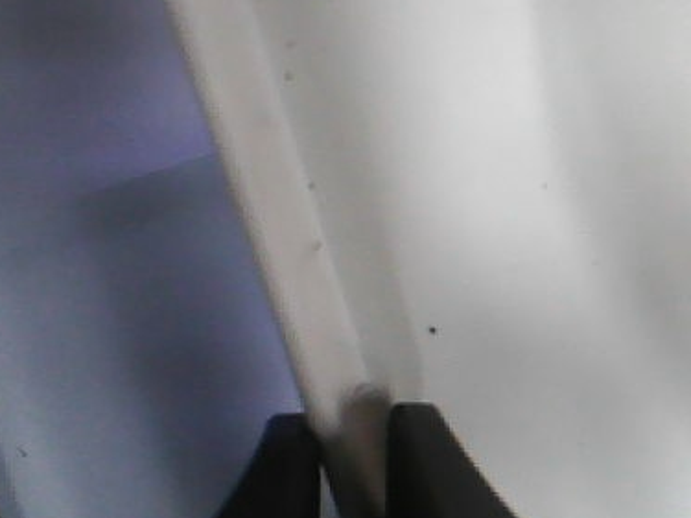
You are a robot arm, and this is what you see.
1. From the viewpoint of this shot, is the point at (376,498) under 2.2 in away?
nope
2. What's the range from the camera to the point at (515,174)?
5.3 in
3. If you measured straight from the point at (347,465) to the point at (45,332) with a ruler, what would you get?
35.4 in
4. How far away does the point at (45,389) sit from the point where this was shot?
38.0 in
